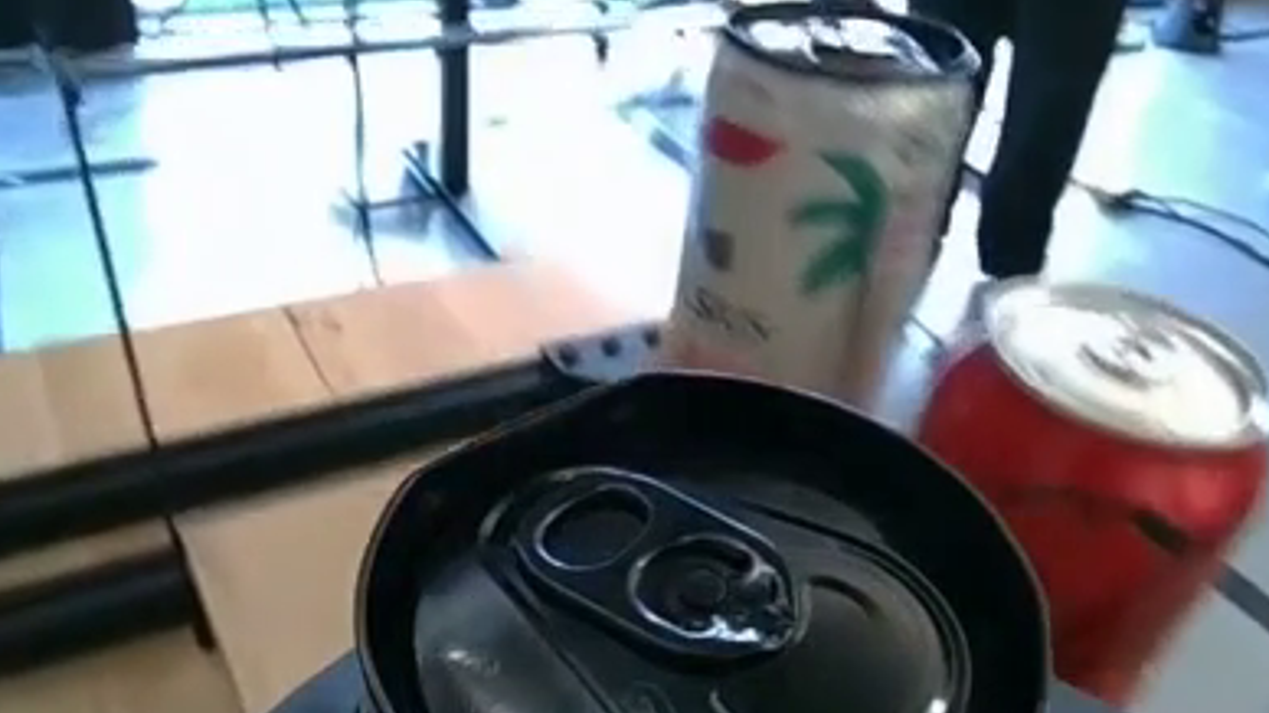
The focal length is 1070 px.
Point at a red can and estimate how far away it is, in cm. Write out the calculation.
Location: (1097, 417)
Endpoints: (940, 376), (1221, 555)
Apparent span = sqrt((1221 - 940)**2 + (555 - 376)**2) = 333 px
Physical span ~ 5.9 cm
Depth = focal length * physical span / apparent span = 1070 * 5.9 / 333 = 19.0 cm
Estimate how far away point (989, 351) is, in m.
0.20
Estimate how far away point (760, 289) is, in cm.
23.0
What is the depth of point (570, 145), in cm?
271.2
